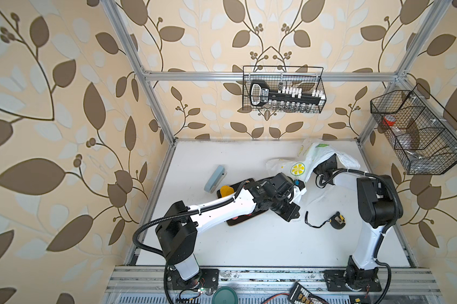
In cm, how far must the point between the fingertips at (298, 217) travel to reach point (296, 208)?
11.1
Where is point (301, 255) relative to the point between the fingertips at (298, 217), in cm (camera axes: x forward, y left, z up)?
6.8, -2.9, -17.9
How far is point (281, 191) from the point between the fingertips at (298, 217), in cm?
19.5
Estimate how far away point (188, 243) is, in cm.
43.3
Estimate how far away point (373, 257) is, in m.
0.604
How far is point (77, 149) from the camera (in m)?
0.618
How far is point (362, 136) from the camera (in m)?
1.220
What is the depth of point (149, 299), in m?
0.721
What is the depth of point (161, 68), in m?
0.927
